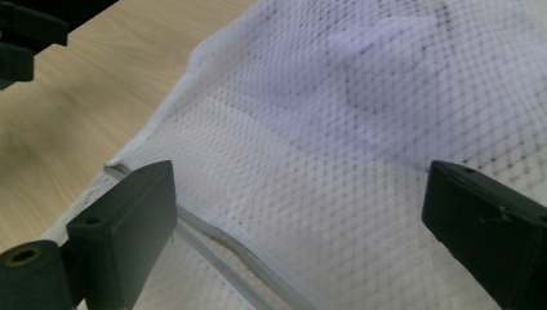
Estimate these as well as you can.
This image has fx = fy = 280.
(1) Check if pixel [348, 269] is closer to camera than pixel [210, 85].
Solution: yes
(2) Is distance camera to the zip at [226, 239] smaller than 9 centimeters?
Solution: no
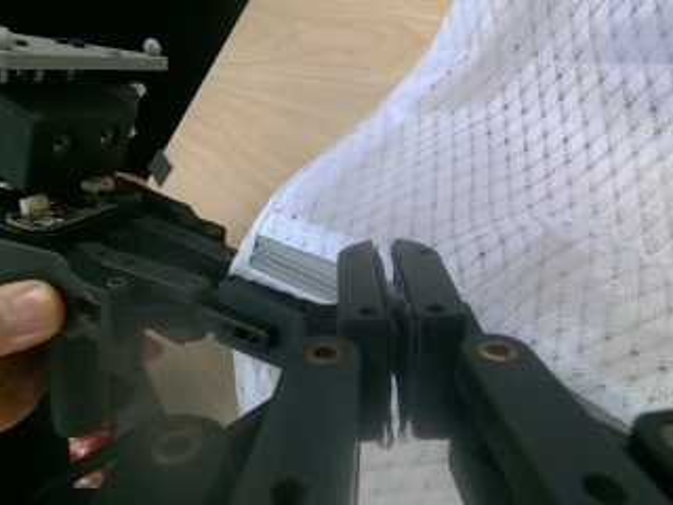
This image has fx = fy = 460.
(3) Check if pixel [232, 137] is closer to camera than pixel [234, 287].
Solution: no
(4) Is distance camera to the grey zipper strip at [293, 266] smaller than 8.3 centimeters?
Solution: no
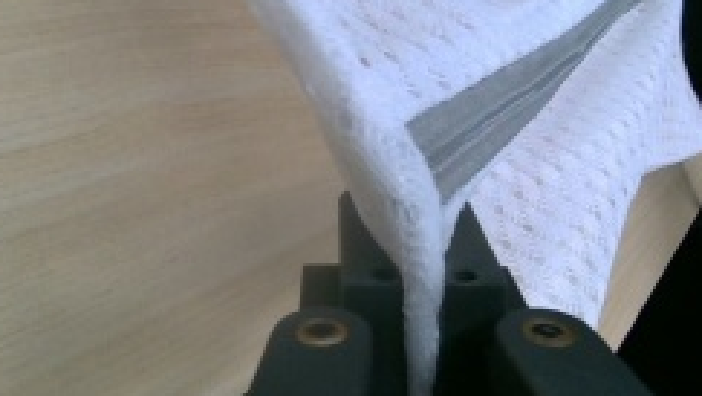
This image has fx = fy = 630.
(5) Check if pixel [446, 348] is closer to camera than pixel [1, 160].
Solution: yes
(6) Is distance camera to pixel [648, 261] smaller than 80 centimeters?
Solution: yes
